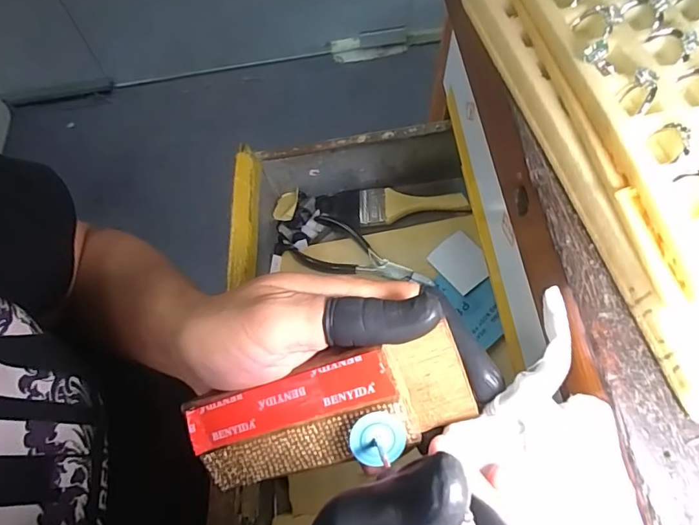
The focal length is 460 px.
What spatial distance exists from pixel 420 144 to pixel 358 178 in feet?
0.261

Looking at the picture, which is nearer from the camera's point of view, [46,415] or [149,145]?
[46,415]

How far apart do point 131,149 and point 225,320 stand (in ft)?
4.865

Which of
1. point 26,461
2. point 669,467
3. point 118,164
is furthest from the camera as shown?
point 118,164

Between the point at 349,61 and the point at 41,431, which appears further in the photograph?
the point at 349,61

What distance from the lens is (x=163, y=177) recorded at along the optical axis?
1.478 meters

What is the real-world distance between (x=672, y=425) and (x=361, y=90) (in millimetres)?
1545

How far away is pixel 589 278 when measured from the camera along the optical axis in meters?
0.198

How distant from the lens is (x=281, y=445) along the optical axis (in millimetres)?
208

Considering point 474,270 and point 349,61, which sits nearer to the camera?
point 474,270

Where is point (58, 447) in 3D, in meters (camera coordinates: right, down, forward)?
(-0.173, 0.110, 0.276)

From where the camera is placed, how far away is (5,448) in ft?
0.806

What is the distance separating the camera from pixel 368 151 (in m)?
0.486

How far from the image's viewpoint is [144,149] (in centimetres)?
147.1

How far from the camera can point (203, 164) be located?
1.496 meters

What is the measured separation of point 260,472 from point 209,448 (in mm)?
26

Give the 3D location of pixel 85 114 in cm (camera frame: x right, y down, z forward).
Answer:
(-84.7, -47.5, 149.0)

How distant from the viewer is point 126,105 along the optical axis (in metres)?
1.497

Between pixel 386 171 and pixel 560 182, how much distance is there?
0.304m

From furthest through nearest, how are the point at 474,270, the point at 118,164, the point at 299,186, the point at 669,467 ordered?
the point at 118,164
the point at 299,186
the point at 474,270
the point at 669,467

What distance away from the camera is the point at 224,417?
21.3 cm

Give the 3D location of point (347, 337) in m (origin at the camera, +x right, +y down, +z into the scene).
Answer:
(-0.001, 0.031, 0.193)

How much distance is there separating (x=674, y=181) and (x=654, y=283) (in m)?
0.040
